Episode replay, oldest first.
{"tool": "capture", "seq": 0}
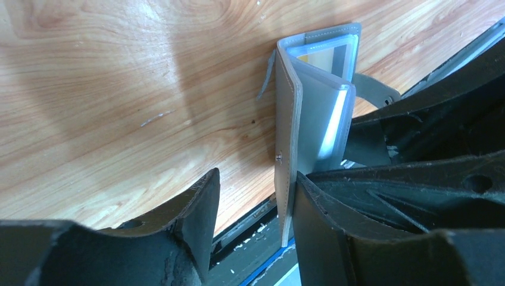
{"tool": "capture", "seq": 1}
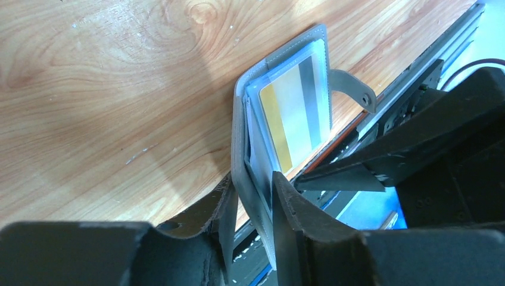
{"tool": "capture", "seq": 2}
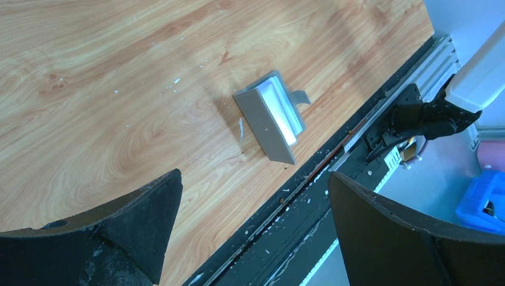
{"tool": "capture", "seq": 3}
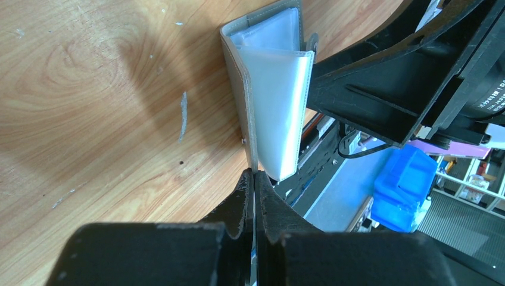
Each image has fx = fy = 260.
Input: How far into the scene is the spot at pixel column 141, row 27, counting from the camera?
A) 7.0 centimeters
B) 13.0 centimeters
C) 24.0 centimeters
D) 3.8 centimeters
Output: B) 13.0 centimeters
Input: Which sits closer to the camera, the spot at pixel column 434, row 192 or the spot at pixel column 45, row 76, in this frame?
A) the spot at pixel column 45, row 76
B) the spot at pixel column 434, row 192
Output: A) the spot at pixel column 45, row 76
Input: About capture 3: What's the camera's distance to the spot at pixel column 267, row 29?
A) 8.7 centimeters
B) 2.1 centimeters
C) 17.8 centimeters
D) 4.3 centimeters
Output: C) 17.8 centimeters
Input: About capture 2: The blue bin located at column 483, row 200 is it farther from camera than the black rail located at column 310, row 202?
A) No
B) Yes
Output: B) Yes
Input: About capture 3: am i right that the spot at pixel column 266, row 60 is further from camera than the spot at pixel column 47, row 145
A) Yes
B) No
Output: A) Yes
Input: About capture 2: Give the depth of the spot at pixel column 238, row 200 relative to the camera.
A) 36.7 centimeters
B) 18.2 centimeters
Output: A) 36.7 centimeters
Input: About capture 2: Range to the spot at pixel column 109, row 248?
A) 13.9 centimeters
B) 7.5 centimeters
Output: B) 7.5 centimeters
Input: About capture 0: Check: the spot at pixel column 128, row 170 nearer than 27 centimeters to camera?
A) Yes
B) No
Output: A) Yes
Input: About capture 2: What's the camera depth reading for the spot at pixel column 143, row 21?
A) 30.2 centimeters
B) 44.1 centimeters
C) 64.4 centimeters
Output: A) 30.2 centimeters
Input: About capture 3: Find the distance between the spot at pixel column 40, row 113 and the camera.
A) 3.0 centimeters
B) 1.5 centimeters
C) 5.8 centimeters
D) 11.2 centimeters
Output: D) 11.2 centimeters
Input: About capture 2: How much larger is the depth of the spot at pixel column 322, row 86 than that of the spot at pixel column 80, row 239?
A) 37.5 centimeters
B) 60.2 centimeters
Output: A) 37.5 centimeters
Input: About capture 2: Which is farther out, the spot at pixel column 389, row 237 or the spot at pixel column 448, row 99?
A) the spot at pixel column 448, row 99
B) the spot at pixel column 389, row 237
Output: A) the spot at pixel column 448, row 99
